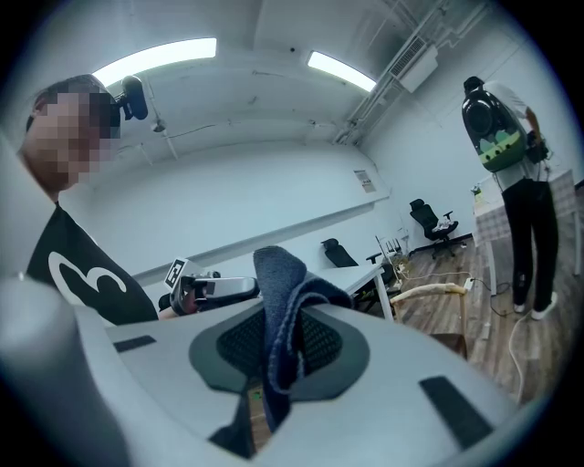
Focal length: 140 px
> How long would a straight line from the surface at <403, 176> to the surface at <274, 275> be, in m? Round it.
3.7m
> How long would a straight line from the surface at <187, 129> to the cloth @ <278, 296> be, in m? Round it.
2.3m
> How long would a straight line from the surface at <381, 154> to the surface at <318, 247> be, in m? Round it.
2.8m
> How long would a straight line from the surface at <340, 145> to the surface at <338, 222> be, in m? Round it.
1.9m
